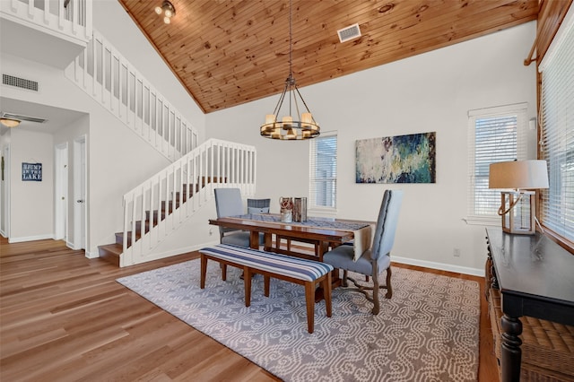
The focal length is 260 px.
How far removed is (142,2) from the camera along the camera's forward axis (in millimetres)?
5152

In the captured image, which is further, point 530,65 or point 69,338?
point 530,65

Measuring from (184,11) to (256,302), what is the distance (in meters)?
5.07

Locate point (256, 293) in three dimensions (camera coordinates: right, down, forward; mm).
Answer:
(-344, 1143, 2922)

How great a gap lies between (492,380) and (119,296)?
3280 millimetres

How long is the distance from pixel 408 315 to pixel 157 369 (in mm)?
2076

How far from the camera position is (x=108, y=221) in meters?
4.45

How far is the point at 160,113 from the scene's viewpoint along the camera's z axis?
5.87 m

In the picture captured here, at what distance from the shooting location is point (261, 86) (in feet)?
18.0

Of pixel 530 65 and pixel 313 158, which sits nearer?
pixel 530 65

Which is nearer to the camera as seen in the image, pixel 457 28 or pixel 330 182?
pixel 457 28

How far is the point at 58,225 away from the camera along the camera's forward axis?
228 inches

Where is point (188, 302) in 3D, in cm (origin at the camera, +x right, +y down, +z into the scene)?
(-100, 114, 268)

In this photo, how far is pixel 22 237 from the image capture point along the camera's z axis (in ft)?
18.3

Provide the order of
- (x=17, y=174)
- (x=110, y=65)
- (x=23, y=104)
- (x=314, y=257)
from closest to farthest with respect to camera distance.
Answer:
(x=314, y=257), (x=23, y=104), (x=110, y=65), (x=17, y=174)

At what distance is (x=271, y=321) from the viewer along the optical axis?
230 cm

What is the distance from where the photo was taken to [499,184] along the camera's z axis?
2.24 m

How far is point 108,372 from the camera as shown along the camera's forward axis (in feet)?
5.46

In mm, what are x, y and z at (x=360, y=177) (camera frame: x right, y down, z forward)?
(1233, -217, 4375)

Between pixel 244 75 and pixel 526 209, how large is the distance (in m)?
5.02

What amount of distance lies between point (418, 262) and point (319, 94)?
10.9 ft

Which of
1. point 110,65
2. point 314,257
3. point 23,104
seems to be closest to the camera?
point 314,257

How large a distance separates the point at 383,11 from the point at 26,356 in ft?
16.3
